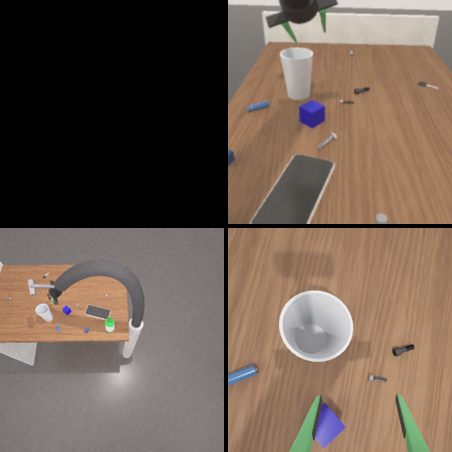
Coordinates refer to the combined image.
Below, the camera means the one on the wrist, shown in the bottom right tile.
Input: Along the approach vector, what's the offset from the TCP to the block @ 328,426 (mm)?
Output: Around 66 mm
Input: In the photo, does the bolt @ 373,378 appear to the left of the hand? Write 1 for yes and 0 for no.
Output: 0
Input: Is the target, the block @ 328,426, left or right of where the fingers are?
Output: Left
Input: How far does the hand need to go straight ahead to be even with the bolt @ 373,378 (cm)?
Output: Around 14.1 cm
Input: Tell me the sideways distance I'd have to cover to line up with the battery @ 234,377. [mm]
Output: Left 161 mm
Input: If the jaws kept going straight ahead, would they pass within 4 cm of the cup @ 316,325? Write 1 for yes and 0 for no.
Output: 0
